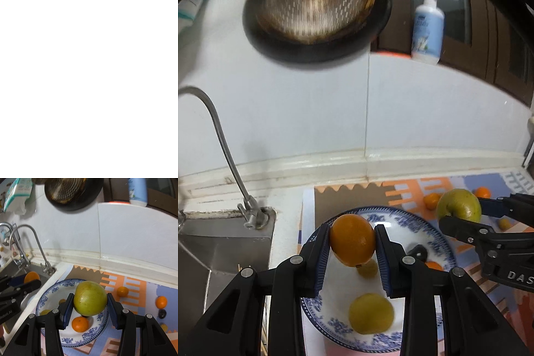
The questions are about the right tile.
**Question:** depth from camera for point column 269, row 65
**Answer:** approximately 19.6 cm

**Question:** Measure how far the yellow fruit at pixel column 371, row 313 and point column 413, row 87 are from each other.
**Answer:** approximately 33.8 cm

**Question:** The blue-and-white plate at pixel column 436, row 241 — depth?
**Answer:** approximately 21.9 cm

